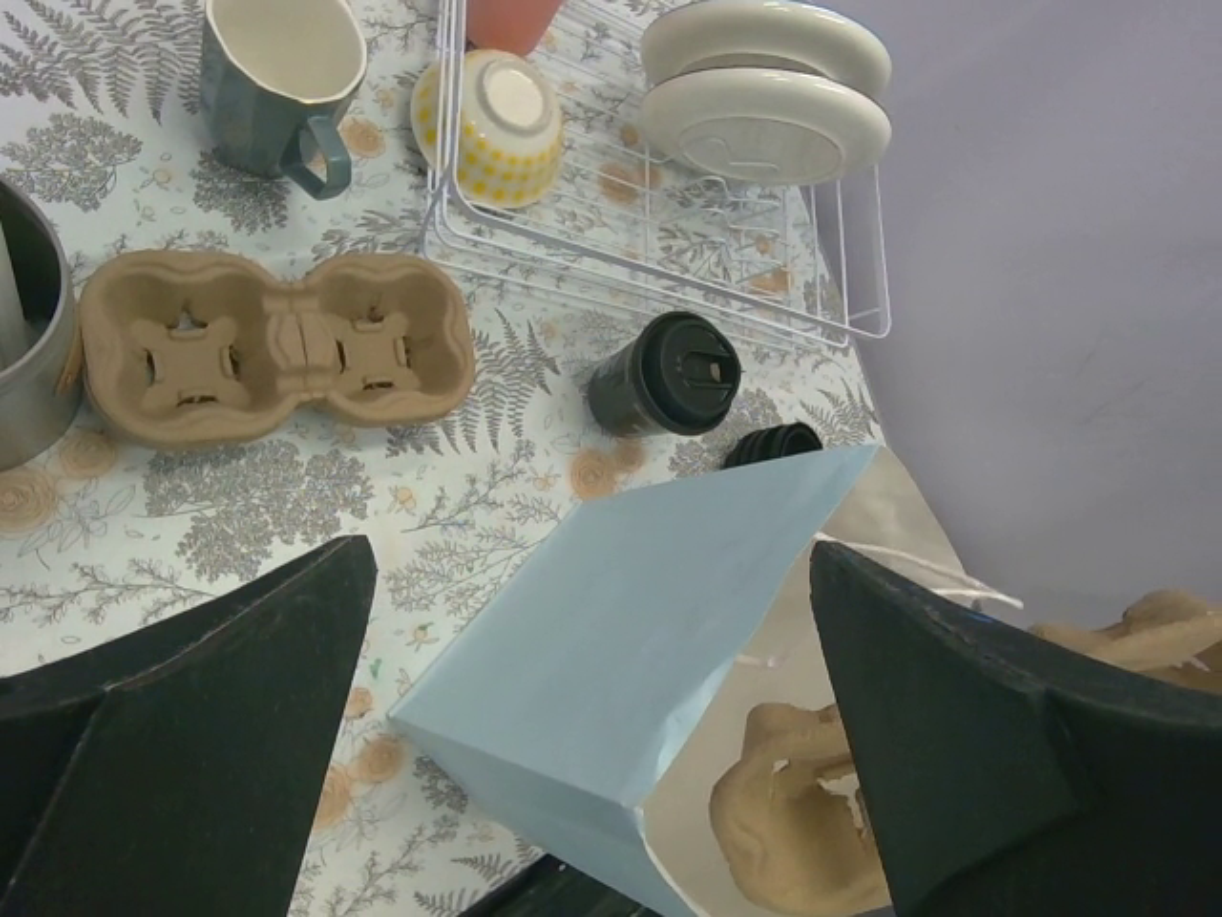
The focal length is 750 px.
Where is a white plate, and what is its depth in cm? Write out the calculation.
Pixel: (715, 33)
Edge pixels: (644, 36), (886, 53)
Span in pixels = √((886 − 644)² + (53 − 36)²) = 243 px
Actual span ≈ 18.4 cm
Distance = focal length × actual span ÷ span in pixels = 750 × 18.4 ÷ 243 = 56.8 cm
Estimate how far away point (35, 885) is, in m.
0.064
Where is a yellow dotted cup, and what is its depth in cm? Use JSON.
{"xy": [510, 142], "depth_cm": 52.6}
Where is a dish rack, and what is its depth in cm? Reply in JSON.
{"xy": [638, 234], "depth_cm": 66.3}
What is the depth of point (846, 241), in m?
0.814
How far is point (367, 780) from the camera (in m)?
0.467
